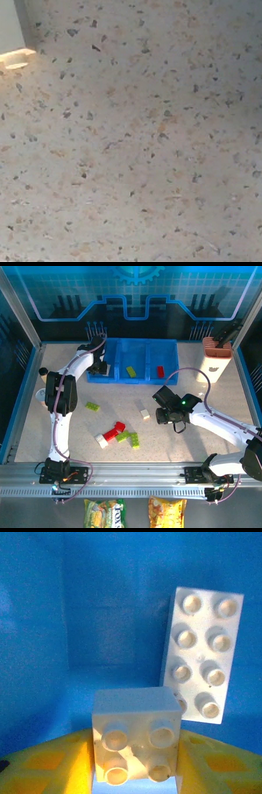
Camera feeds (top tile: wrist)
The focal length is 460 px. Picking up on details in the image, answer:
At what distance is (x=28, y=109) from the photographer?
19.7 centimetres

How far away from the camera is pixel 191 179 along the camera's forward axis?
195 mm

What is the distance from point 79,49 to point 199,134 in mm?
62

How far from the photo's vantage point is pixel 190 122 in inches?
7.59

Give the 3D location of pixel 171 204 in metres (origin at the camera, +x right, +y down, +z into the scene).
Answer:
(0.018, 0.032, 0.196)

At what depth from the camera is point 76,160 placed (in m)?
0.197

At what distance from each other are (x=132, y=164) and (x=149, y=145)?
1.1cm

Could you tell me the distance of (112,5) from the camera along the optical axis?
191 millimetres

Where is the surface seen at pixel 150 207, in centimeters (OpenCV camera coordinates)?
(0.9, 3.3, 19.7)

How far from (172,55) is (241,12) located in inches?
1.31

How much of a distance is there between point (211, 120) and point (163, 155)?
0.082 ft

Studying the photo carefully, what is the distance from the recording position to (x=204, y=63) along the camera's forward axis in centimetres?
19.0

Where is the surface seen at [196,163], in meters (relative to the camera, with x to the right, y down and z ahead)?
(0.028, 0.014, 0.194)

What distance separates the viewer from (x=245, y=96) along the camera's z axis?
19.0 centimetres

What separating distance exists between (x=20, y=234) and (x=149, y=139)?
0.071 metres

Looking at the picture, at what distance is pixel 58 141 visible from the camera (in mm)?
197

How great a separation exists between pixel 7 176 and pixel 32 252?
1.39 inches

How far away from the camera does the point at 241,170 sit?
0.633ft
